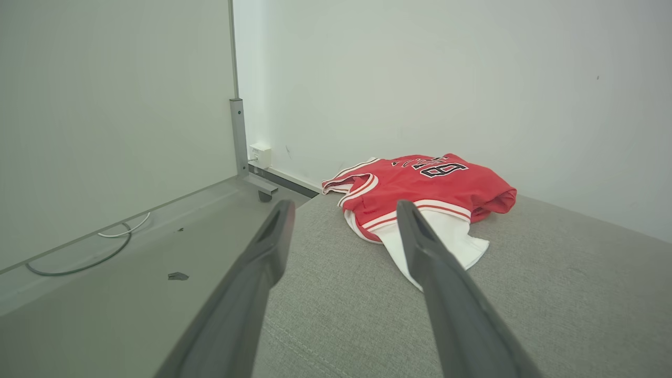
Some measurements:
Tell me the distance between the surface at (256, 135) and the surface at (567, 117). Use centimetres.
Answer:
Around 105.1 centimeters.
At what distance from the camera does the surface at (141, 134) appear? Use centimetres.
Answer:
Around 70.8 centimeters.
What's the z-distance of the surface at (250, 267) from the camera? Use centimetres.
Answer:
Around 7.5 centimeters.
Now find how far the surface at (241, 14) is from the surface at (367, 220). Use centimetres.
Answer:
Around 93.9 centimeters.
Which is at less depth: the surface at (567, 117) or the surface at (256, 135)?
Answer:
The surface at (567, 117).
